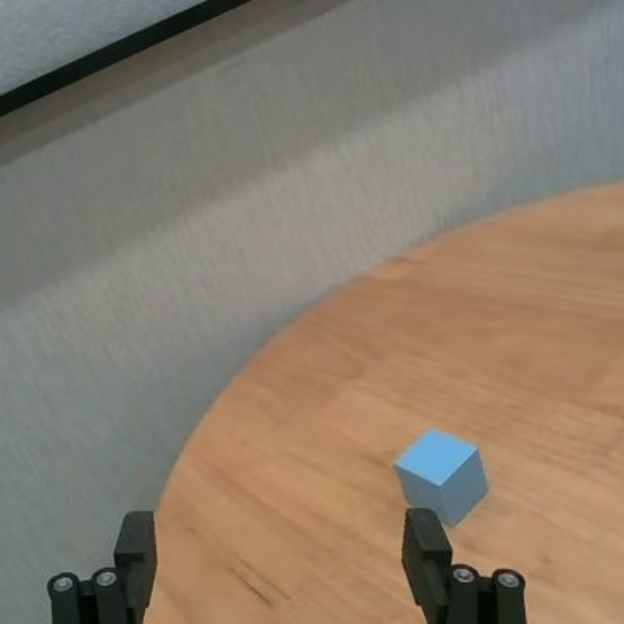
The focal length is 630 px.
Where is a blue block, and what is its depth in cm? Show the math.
Location: (442, 474)
Edge pixels: (411, 445), (473, 507)
Size in the image = √((473 − 411)² + (507 − 445)²) = 88 px
Actual size ≈ 4.2 cm
Distance from the camera = focal length × actual size ÷ size in the image = 630 × 4.2 ÷ 88 = 30.1 cm
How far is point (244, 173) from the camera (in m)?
0.493
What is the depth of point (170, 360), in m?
0.531
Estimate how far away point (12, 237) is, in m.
0.451
